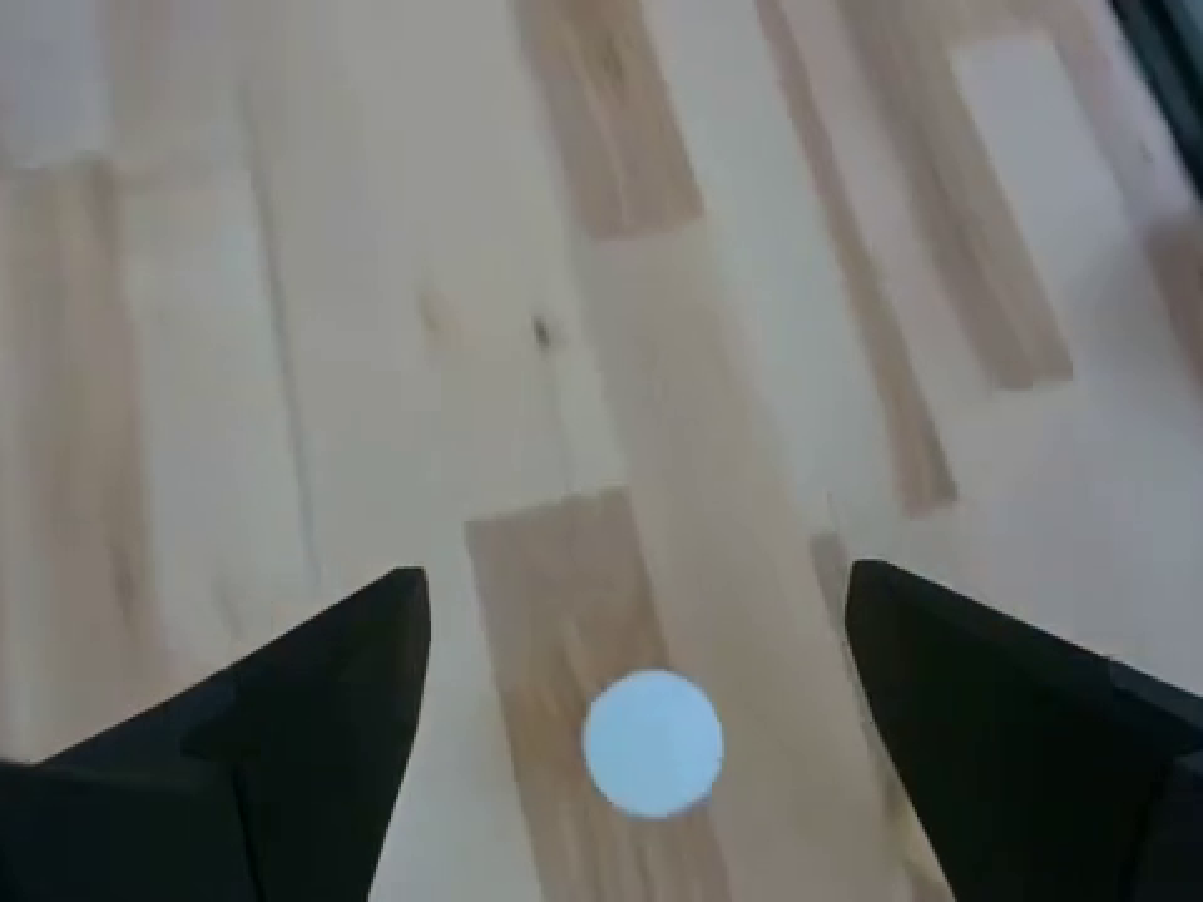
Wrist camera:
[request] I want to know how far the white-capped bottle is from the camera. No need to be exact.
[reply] Close to 16 centimetres.
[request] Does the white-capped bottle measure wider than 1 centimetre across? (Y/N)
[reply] Y.
